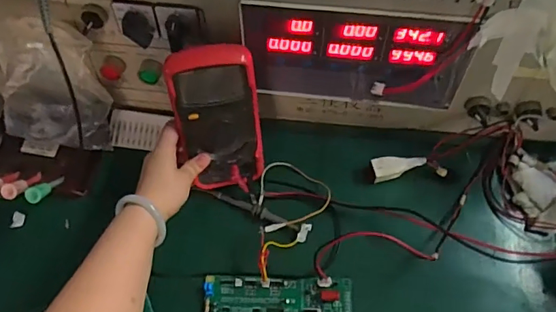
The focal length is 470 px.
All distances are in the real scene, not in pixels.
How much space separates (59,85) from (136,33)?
16.7 centimetres

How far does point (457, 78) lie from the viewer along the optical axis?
539mm

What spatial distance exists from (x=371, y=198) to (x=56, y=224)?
41.3 centimetres

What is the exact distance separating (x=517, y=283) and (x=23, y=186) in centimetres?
60.8

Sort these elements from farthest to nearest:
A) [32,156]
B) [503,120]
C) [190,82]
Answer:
[32,156] > [503,120] > [190,82]

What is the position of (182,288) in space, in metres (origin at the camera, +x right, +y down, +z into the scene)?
(-0.117, 0.163, 0.574)

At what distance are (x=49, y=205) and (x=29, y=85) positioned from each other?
0.159 meters

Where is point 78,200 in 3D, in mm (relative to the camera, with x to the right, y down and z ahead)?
(-266, 59, 621)

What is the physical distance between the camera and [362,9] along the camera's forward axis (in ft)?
1.586

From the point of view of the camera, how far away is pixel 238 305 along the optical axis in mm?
575

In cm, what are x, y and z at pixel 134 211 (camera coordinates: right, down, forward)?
(-15.1, 5.8, 49.3)

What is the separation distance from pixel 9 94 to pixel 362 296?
0.509 metres

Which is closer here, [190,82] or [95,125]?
[190,82]

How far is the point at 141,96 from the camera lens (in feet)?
2.140

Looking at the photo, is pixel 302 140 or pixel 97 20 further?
pixel 302 140

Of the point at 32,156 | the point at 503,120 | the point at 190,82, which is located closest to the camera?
the point at 190,82

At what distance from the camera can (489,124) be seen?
0.571 meters

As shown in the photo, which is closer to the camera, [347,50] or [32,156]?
[347,50]

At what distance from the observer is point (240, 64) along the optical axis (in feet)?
1.665

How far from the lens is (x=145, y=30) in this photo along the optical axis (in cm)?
52.6

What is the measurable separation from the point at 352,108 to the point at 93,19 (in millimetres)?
330

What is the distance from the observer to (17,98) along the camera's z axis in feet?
1.944

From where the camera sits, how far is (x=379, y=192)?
2.021 ft
